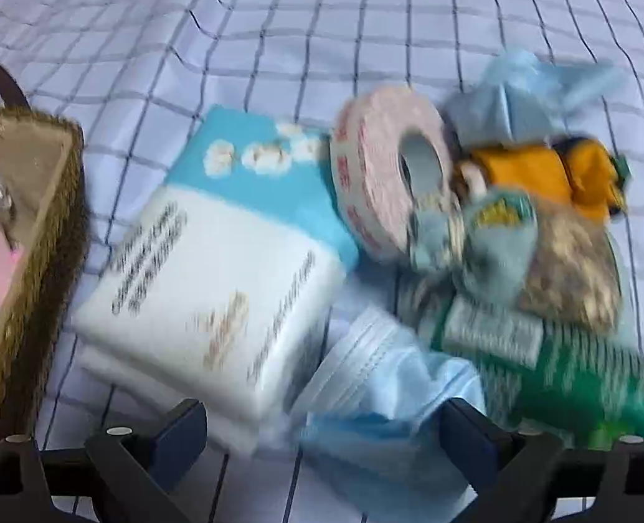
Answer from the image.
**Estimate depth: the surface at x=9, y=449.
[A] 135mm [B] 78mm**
[B] 78mm

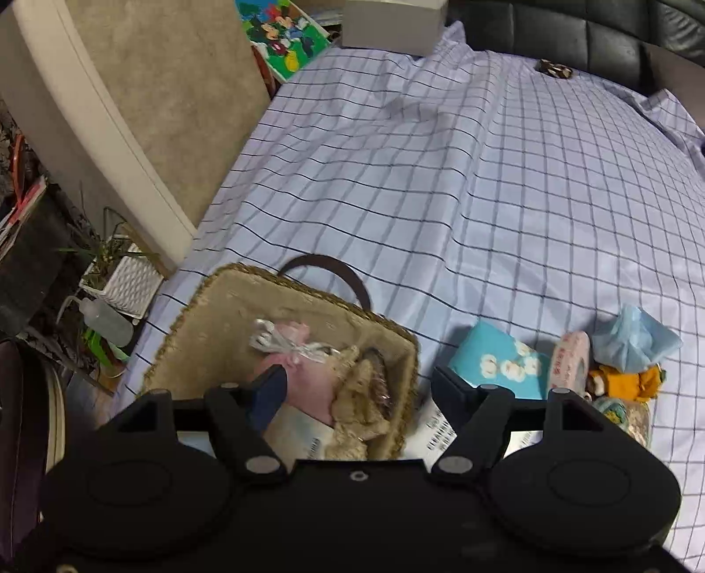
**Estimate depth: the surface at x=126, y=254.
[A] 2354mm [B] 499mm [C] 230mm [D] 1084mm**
[B] 499mm

